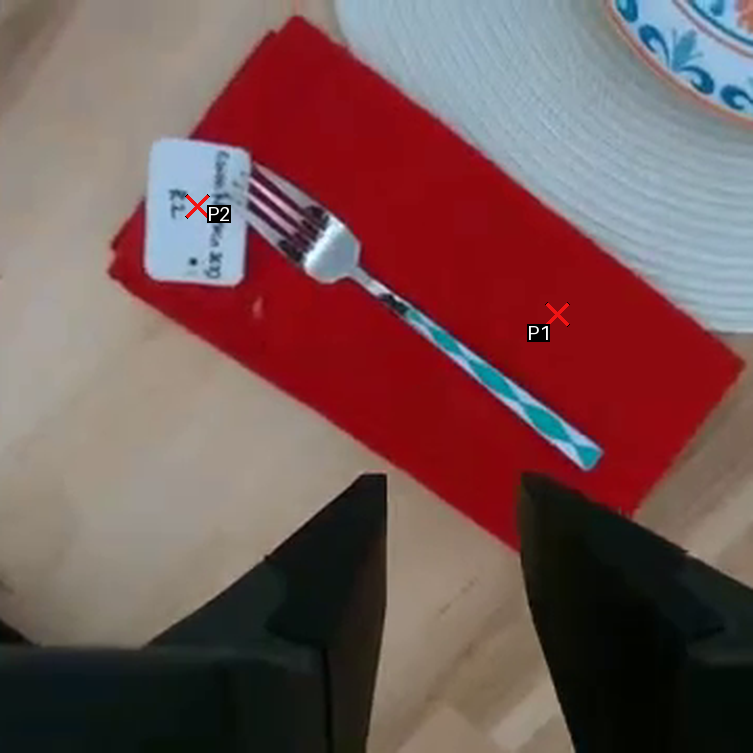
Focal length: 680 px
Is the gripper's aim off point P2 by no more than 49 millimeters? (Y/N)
N
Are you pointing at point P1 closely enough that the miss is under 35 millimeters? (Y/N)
N
